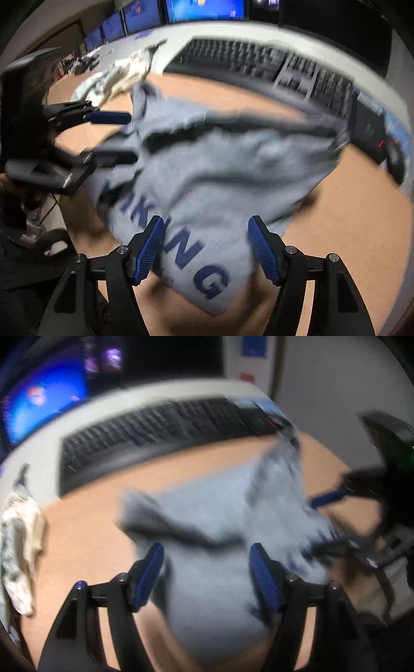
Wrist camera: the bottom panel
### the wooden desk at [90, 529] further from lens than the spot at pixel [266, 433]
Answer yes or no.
No.

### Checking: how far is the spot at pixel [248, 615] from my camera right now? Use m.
0.12 m.

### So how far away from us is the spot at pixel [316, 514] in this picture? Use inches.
7 in.

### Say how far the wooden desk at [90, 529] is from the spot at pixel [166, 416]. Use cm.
27 cm.

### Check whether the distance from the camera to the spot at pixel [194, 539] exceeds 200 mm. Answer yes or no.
No.

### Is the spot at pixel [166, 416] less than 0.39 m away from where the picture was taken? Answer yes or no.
Yes.

